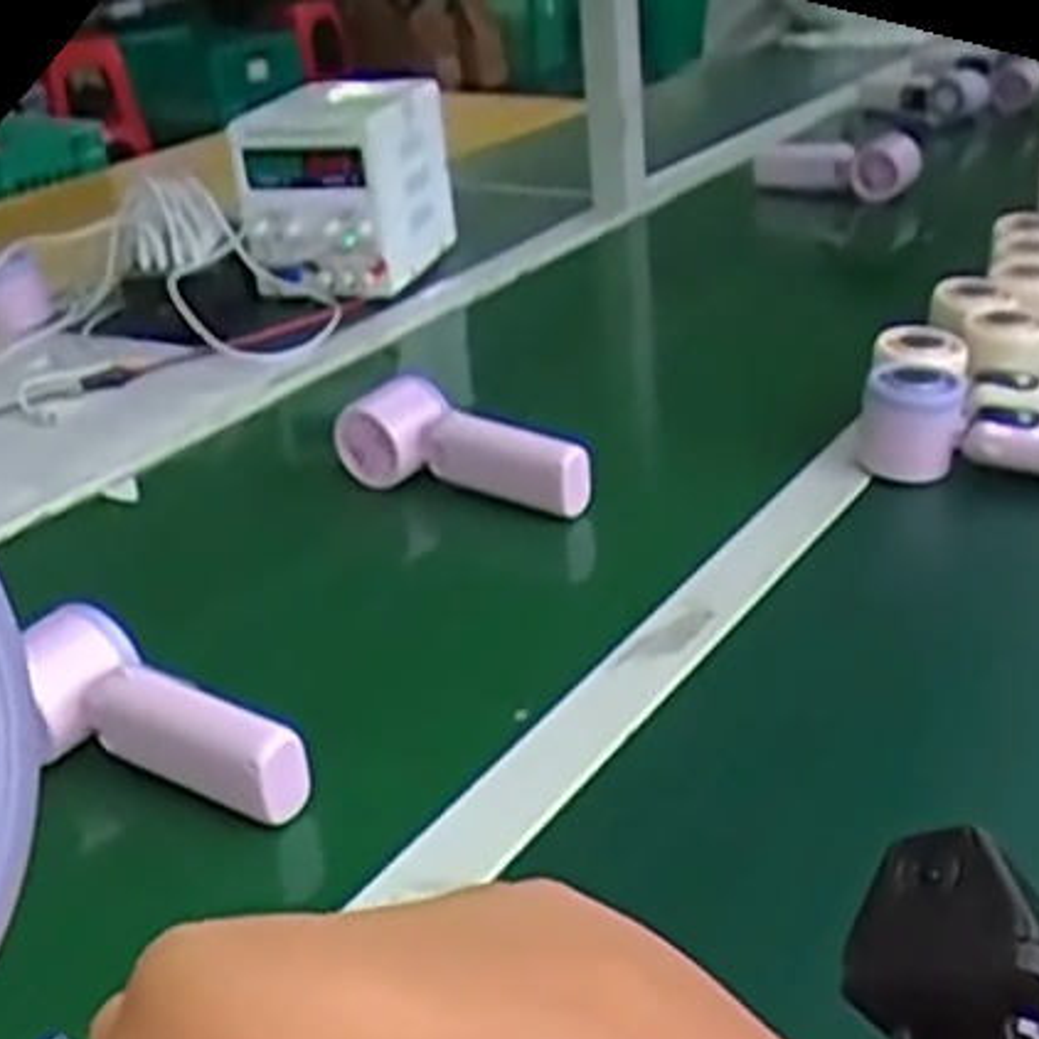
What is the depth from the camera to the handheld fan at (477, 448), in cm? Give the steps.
Opposite edges: (334, 422), (590, 462)
Physical size across the view ≈ 15.9 cm
Size in the image = √((590 - 334)² + (462 - 422)²) = 259 px
Focal length ≈ 1410 px
Distance = focal length · physical size / size in the image = 1410 · 15.9 / 259 = 86.6 cm
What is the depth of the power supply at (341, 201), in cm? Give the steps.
Opposite edges: (237, 188), (452, 188)
Physical size across the view ≈ 19.6 cm
Size in the image = 452 - 237 = 215 px
Distance = focal length · physical size / size in the image = 1410 · 19.6 / 215 = 128.5 cm
